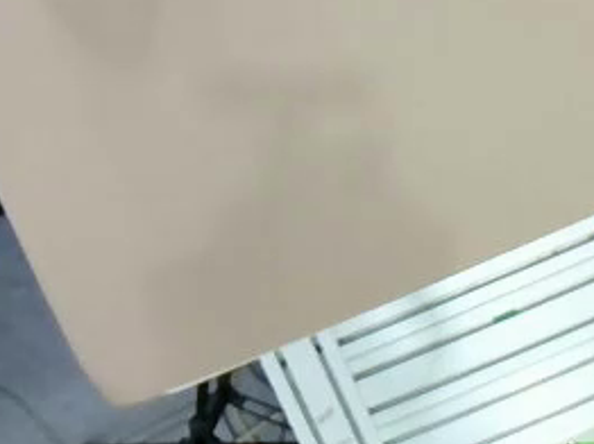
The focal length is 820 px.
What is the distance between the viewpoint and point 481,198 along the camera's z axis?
0.45 meters

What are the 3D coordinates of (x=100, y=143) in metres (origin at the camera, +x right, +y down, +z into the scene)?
(-0.113, -0.045, 0.463)

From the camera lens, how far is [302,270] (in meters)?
0.47

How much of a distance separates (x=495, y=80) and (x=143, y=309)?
0.24 m

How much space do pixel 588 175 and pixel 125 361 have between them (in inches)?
11.50

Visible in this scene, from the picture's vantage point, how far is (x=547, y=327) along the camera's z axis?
0.60 m

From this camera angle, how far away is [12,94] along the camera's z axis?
1.516 feet

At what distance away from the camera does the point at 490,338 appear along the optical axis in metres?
0.61

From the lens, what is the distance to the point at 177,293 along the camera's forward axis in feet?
1.56

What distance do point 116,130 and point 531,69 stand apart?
0.24 m

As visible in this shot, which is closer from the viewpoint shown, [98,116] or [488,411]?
[98,116]

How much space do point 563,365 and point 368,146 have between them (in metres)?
0.27

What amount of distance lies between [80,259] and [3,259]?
3.406 ft

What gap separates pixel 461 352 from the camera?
24.03 inches

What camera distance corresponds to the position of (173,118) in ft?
1.50

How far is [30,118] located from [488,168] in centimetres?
26.5

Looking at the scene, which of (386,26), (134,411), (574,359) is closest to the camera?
(386,26)

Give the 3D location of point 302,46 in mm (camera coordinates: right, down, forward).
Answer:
(3, -97, 447)

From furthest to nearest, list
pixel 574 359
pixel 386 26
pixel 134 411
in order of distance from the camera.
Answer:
pixel 134 411 → pixel 574 359 → pixel 386 26

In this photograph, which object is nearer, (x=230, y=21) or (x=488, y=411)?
(x=230, y=21)

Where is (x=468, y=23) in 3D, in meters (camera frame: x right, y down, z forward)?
(0.093, -0.110, 0.438)

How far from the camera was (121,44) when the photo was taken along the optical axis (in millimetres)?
453

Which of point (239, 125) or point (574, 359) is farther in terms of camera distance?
point (574, 359)
